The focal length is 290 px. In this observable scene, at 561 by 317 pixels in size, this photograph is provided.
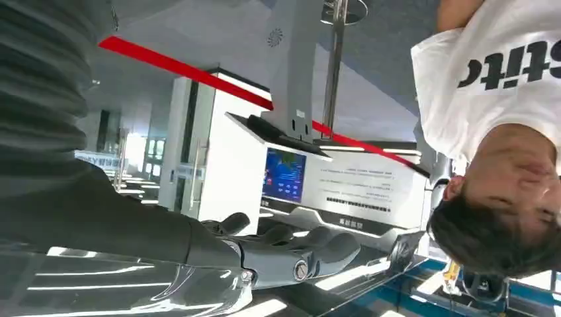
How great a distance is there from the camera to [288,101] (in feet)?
4.189
